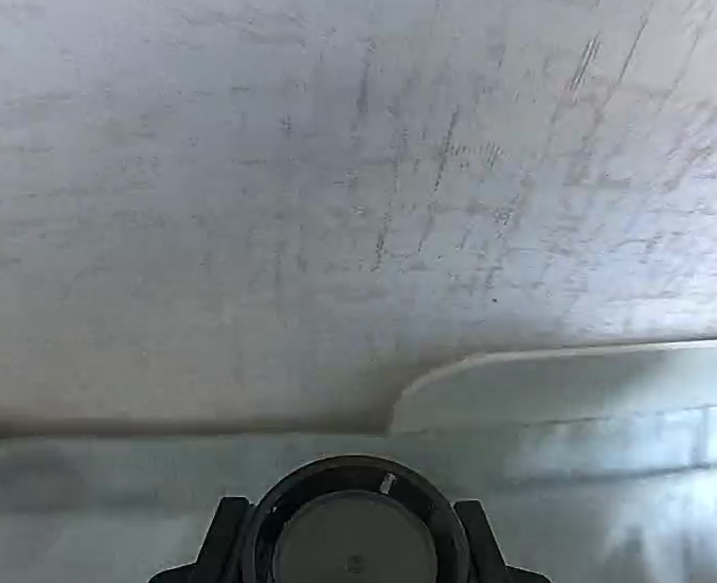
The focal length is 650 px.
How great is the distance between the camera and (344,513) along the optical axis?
4.20 inches

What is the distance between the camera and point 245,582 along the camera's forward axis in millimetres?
97

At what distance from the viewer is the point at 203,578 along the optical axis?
0.302 feet

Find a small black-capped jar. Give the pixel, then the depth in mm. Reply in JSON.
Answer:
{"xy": [354, 560], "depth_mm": 102}

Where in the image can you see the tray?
(563, 364)

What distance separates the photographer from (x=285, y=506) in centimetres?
10.6

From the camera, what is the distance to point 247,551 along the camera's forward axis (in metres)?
0.100

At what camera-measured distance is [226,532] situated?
0.105 m

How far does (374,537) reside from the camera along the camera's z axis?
104 millimetres
